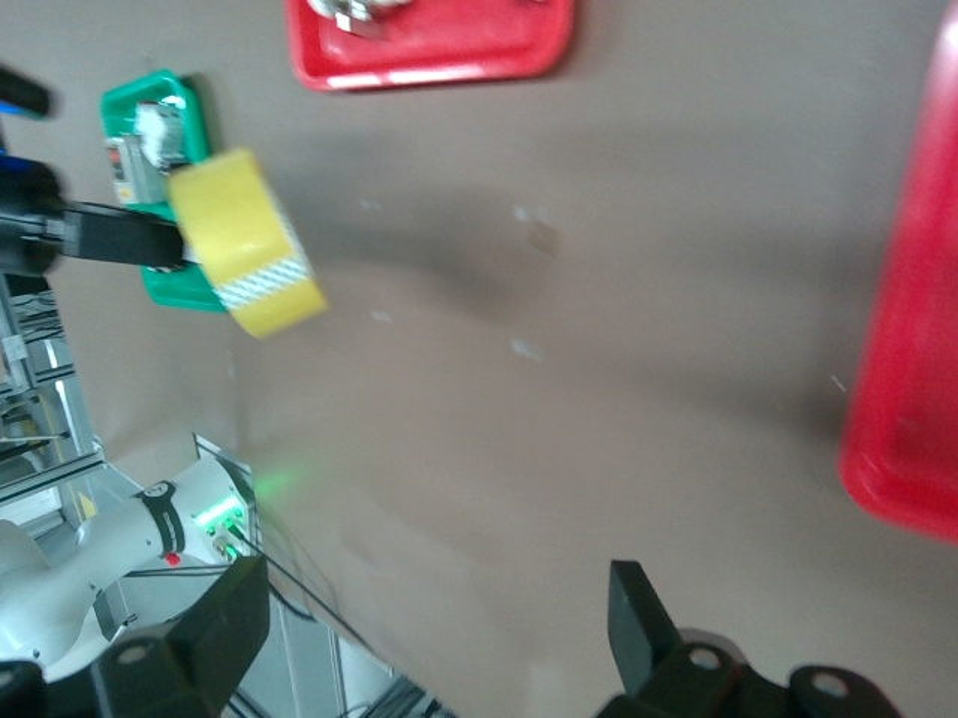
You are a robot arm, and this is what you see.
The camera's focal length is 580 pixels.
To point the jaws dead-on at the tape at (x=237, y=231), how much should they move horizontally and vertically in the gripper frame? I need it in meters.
0.112 left; 0.110 up
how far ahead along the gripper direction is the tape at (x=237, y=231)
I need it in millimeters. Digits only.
143
